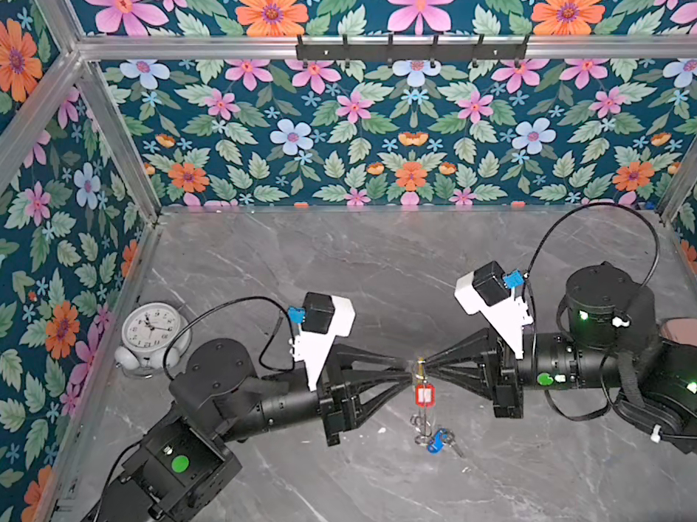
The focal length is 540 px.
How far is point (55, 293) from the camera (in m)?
0.939
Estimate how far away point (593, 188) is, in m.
1.232
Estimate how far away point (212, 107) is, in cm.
105.8
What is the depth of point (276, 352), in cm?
53.4
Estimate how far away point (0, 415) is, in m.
0.808
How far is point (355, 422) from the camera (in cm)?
55.7
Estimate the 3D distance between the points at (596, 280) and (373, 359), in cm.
24.2
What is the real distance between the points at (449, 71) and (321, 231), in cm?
42.9
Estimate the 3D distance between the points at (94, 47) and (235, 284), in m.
0.497
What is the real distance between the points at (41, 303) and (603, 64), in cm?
107.1
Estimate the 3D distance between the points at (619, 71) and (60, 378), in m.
1.155
